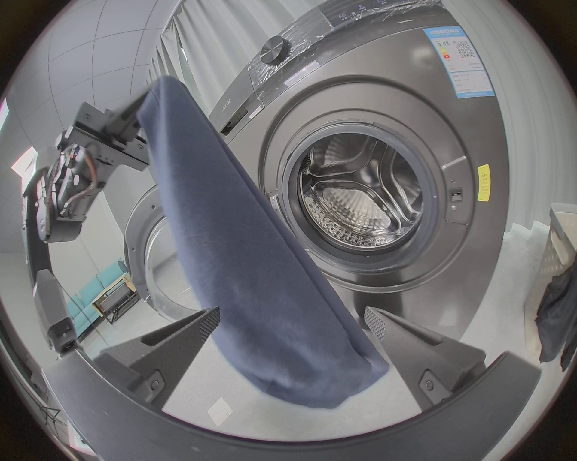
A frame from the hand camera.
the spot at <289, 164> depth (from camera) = 31.6 cm
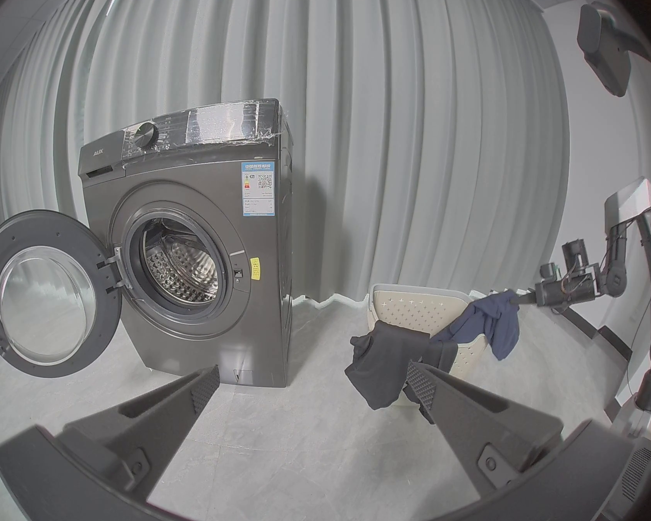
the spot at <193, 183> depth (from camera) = 35.7 cm
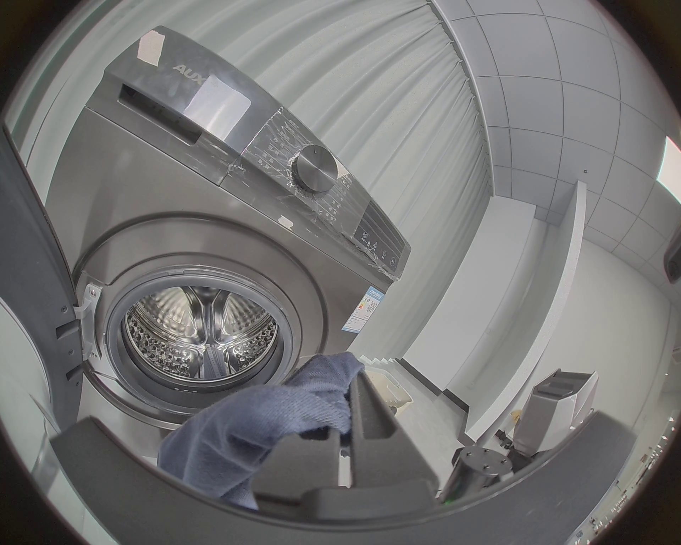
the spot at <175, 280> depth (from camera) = 17.6 cm
